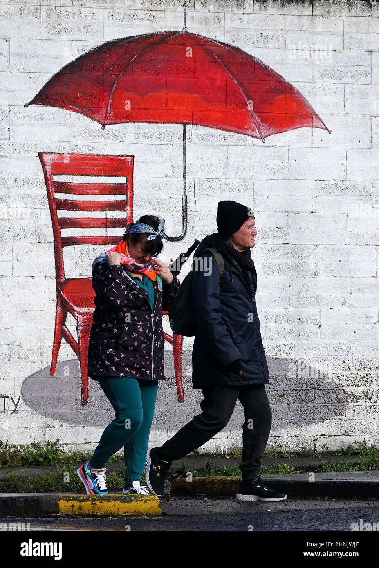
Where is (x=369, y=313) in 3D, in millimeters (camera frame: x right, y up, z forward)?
(1726, -280, 14484)

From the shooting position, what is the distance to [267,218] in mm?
14383

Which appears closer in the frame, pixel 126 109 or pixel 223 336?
pixel 223 336

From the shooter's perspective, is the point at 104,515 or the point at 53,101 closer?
the point at 104,515

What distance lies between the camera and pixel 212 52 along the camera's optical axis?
47.2 feet

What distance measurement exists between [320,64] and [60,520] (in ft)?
23.3

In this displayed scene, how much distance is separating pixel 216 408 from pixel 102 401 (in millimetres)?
3925

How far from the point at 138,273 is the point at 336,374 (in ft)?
15.8

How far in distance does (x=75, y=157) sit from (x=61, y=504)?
532cm

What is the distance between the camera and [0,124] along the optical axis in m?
13.7

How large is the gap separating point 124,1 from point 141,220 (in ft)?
15.1

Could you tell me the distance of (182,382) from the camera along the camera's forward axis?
45.9 feet

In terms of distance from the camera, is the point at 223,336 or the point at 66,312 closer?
the point at 223,336

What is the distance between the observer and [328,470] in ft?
40.0

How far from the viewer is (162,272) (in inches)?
397

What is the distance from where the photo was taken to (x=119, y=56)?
14.1 meters

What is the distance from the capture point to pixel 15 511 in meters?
9.33

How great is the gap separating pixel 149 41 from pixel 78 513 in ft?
20.5

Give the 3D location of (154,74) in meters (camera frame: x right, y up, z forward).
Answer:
(-0.33, 1.98, 14.20)

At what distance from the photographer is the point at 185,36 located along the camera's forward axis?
14312mm
